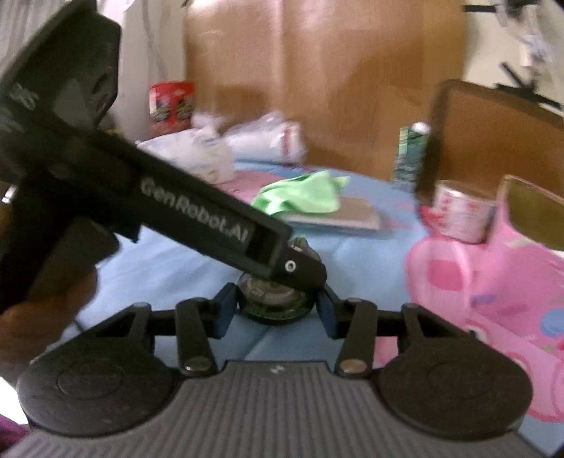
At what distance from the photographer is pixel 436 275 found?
18.7 cm

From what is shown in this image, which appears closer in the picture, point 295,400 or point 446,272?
point 295,400

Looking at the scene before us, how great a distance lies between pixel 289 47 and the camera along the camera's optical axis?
0.509 meters

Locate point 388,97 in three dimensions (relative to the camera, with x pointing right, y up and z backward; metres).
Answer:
(0.227, 0.263, -0.451)

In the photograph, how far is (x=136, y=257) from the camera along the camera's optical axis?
0.690 ft

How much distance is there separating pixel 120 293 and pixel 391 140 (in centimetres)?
52.8

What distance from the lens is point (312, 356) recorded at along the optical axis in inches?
5.13

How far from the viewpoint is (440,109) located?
391mm

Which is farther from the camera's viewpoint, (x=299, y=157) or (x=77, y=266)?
(x=299, y=157)

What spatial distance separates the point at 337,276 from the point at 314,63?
50.2 cm

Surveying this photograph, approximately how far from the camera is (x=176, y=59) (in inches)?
26.83

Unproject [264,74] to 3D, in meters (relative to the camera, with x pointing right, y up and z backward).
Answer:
(-0.030, 0.379, -0.572)

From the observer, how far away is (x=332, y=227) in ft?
0.843

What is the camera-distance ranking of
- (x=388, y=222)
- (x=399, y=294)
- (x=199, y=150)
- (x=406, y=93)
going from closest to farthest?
(x=399, y=294)
(x=388, y=222)
(x=199, y=150)
(x=406, y=93)

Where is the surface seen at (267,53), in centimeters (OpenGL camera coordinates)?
(-2.3, 42.6, -54.1)

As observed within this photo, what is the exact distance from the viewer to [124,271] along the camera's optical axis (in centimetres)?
19.1

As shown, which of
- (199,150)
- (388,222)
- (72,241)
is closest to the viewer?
(72,241)

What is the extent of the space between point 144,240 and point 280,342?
17.3 centimetres

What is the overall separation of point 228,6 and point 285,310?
0.769 metres

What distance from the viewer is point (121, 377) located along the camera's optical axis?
45 millimetres

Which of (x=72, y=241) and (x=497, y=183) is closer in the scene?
(x=72, y=241)

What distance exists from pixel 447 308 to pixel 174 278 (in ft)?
0.676

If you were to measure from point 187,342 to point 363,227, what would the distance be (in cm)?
22.0
